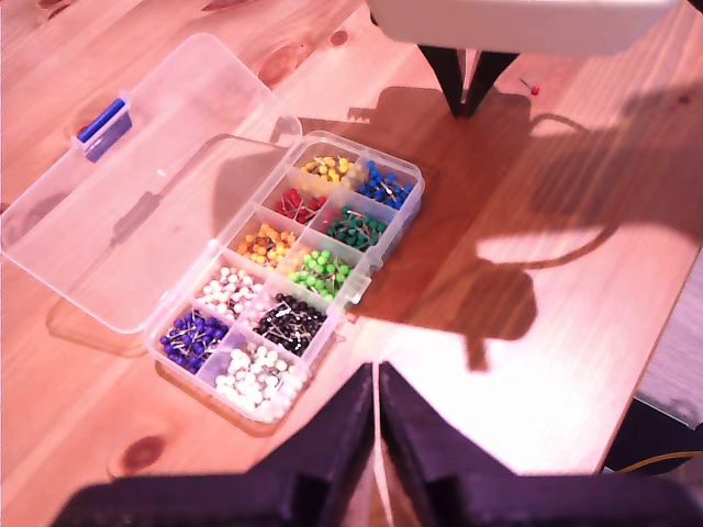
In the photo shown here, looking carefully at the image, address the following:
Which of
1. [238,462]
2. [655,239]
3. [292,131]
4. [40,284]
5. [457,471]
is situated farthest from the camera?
[292,131]

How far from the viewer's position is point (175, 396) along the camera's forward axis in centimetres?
20.0

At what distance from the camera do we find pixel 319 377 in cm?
19.8

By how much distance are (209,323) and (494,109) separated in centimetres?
17.6

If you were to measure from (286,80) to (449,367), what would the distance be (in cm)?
18.8

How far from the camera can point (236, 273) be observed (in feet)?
0.72

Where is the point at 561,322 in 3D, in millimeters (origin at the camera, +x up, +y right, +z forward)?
(-21, 81, 198)

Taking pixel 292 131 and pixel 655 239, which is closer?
pixel 655 239

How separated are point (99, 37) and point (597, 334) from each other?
339 mm

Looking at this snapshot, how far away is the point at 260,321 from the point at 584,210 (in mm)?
150

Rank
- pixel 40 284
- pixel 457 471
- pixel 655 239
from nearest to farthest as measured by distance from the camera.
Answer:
pixel 457 471, pixel 655 239, pixel 40 284

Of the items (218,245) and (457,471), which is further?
(218,245)

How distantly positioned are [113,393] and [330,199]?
12.1 centimetres

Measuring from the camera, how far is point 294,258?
0.21 metres

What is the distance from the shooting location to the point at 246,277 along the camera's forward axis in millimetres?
215

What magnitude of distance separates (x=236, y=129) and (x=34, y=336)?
5.50 inches

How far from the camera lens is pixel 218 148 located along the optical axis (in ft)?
0.87

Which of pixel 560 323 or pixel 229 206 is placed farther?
pixel 229 206

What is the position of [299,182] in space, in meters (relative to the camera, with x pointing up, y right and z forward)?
(0.042, -0.029, 0.237)

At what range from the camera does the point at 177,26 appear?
32.0 cm

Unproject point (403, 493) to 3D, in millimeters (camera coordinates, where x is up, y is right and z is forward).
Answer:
(-42, 8, 93)

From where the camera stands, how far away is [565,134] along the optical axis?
0.800 feet

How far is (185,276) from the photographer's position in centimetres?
21.5
